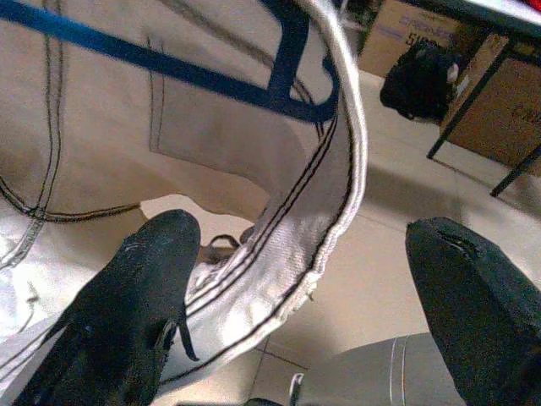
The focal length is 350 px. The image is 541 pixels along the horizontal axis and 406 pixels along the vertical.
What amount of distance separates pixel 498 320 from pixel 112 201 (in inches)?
10.37

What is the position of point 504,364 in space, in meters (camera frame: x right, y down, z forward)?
(0.043, 0.030, 0.064)

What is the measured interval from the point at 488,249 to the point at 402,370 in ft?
0.98

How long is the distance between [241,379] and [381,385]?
518 millimetres

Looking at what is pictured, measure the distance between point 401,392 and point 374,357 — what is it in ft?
0.19

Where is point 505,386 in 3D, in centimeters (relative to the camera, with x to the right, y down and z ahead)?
(4.2, 3.4, 6.4)

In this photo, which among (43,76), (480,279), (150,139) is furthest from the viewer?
(150,139)

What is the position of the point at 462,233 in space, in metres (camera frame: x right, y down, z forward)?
(0.046, 0.008, 0.084)

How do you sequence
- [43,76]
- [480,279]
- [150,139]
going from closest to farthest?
[480,279], [43,76], [150,139]

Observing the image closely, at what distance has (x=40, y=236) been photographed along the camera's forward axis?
0.853 ft

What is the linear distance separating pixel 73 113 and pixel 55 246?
11.4cm

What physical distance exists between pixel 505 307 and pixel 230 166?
7.01 inches

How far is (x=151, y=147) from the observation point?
0.23 m

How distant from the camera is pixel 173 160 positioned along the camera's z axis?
240 millimetres

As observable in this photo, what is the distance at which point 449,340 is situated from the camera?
8.2 centimetres

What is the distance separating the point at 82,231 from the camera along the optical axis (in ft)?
0.89

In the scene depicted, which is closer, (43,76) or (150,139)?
(43,76)

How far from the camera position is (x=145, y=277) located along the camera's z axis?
0.07m

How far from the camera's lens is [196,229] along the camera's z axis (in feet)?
0.34

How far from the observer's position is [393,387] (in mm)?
323

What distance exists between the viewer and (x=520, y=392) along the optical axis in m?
0.06

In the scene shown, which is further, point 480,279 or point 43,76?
point 43,76

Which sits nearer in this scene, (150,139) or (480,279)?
(480,279)
